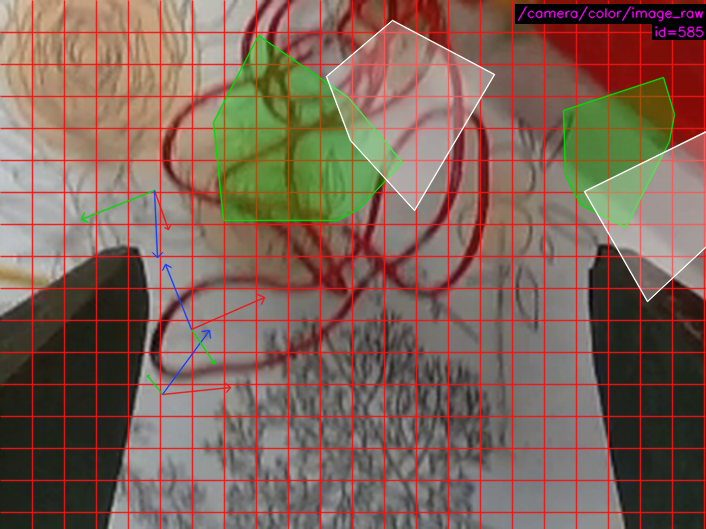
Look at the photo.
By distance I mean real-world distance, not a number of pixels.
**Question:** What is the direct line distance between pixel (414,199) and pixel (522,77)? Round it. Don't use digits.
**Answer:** Three centimetres.

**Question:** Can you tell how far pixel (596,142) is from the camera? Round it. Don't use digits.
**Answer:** Eighteen centimetres.

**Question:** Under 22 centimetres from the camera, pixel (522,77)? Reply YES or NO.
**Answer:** YES.

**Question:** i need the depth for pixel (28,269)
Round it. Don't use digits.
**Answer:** Twenty-one centimetres.

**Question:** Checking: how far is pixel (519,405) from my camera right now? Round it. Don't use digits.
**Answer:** Nineteen centimetres.

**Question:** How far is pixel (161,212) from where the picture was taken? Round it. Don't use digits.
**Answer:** Twenty centimetres.

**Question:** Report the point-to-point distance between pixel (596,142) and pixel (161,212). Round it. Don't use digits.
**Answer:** Eight centimetres.

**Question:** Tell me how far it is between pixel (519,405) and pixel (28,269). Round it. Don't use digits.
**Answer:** Ten centimetres.

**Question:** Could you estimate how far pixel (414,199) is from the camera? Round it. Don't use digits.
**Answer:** Nineteen centimetres.

